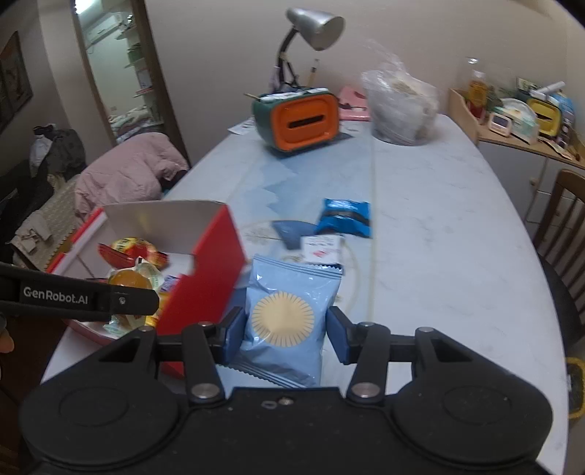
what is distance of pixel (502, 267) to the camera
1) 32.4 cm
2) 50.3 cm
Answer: 1) 32.4 cm
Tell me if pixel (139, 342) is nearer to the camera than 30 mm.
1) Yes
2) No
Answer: 2) No
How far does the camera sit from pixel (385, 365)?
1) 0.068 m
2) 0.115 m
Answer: 1) 0.068 m
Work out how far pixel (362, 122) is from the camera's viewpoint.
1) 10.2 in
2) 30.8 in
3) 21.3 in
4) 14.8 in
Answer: 2) 30.8 in
